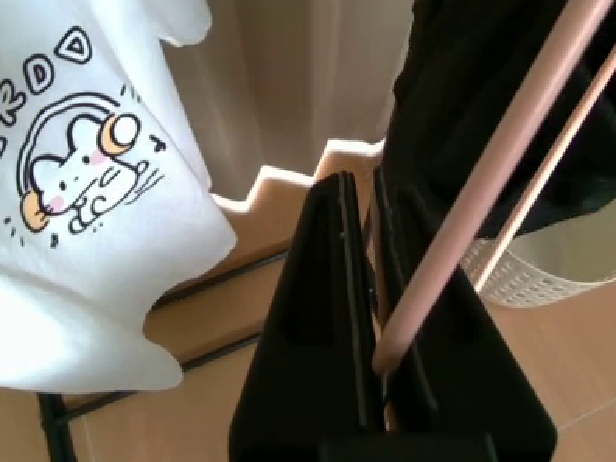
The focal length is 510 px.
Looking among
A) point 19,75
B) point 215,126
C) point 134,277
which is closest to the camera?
point 19,75

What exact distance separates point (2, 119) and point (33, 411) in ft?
3.29

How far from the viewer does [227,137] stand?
1029 mm

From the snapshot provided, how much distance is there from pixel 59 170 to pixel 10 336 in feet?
0.52

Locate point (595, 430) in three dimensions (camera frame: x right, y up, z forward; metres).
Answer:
(0.658, -0.456, 1.150)

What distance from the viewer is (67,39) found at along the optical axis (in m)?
0.42

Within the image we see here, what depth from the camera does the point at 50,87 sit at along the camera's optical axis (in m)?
0.43

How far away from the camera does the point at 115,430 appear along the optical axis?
1.15m

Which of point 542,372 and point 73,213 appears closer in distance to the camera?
point 73,213

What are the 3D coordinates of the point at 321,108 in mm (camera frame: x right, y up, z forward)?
(29, 257, 1048)

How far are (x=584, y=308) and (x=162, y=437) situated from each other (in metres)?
1.06

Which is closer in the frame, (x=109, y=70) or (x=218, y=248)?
(x=109, y=70)

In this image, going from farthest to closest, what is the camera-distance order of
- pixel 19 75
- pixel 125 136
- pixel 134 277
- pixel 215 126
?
pixel 215 126
pixel 134 277
pixel 125 136
pixel 19 75

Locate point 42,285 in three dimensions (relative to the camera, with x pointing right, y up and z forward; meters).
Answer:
(-0.267, -0.054, 0.520)

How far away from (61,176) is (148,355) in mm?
329

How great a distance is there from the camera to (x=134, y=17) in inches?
19.63

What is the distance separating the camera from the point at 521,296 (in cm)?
113.3

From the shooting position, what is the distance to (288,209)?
1.27 meters

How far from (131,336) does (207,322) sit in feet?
1.60

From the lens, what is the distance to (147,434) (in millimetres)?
1143

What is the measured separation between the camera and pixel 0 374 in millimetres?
467

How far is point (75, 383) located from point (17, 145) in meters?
0.29
